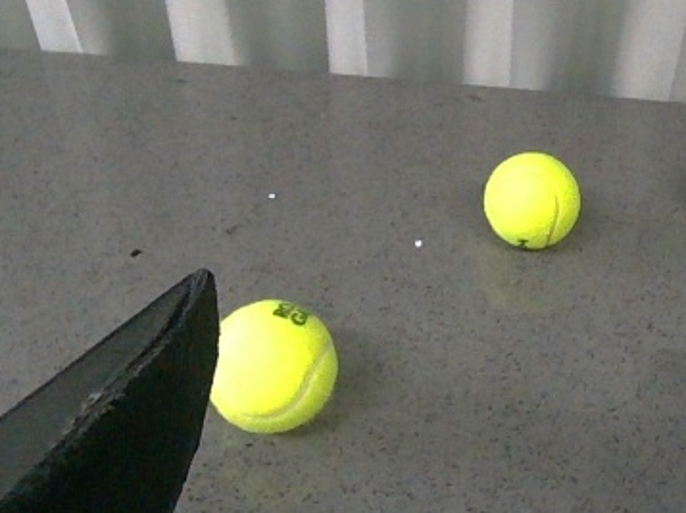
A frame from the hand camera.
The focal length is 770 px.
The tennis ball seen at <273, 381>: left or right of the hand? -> left
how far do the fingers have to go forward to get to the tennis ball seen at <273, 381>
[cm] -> 19 centimetres
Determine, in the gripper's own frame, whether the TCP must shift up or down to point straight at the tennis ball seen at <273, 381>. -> down
